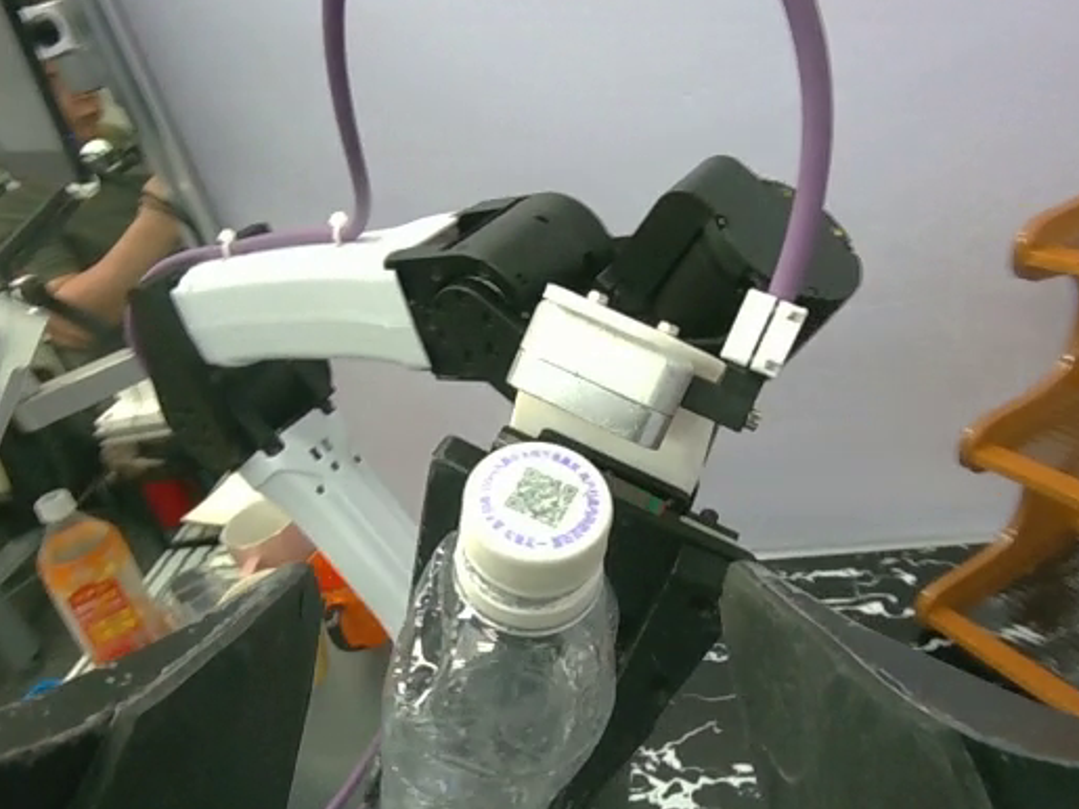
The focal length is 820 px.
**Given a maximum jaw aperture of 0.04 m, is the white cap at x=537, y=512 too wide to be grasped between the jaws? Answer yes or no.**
no

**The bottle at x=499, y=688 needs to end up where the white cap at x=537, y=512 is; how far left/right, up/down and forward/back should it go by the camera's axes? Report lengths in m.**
right: 0.008 m, up: 0.040 m and back: 0.024 m

